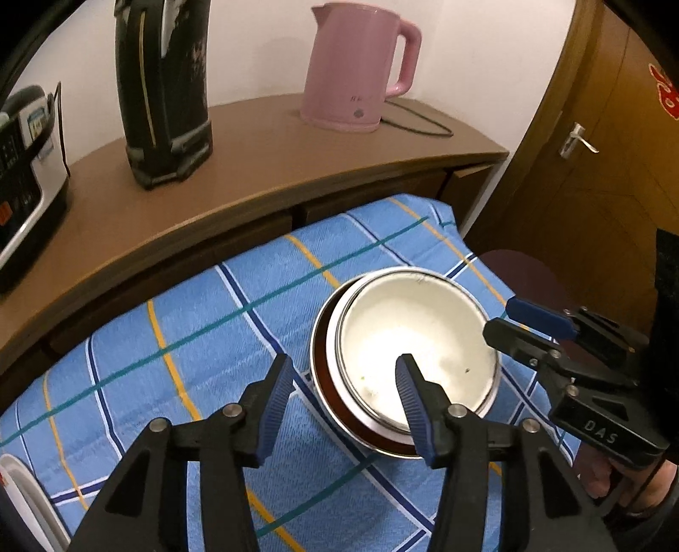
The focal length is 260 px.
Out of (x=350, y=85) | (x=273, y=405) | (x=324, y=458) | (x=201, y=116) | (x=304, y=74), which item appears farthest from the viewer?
(x=304, y=74)

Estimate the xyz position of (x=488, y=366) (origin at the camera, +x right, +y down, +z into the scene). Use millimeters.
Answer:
(99, 51, 150)

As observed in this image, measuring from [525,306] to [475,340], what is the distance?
0.046 metres

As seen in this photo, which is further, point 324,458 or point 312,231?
point 312,231

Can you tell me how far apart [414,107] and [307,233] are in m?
0.662

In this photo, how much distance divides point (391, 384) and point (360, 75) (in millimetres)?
412

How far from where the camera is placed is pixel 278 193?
0.245m

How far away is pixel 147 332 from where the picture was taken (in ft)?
0.580

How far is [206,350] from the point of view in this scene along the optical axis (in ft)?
0.600

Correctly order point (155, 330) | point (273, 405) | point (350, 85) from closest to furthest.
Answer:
1. point (273, 405)
2. point (155, 330)
3. point (350, 85)

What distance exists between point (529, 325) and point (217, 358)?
23.8cm

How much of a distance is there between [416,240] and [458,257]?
0.059 m

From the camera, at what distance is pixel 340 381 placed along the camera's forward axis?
130 mm

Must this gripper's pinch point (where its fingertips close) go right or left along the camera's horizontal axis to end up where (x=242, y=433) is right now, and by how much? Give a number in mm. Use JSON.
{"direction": "left", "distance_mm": 31}

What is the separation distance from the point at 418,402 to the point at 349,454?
0.362 ft

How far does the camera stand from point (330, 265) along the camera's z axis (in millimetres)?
255

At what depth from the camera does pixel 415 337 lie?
0.599 feet

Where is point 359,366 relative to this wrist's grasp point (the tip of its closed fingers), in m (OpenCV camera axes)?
(0.012, 0.014, 0.034)

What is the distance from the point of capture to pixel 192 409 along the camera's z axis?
154mm

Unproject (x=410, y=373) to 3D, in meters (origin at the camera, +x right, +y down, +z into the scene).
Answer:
(0.029, 0.034, 0.101)

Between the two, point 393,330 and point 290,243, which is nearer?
point 393,330

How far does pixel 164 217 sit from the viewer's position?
0.643ft

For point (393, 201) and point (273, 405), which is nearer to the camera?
point (273, 405)

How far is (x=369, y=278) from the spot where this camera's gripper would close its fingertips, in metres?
0.063

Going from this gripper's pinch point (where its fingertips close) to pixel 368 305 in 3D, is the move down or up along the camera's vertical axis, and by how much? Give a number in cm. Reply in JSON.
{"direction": "up", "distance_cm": 2.6}

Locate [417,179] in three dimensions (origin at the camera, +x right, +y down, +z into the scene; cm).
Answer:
(13.0, -19.3, 40.3)

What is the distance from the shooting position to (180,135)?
199 mm
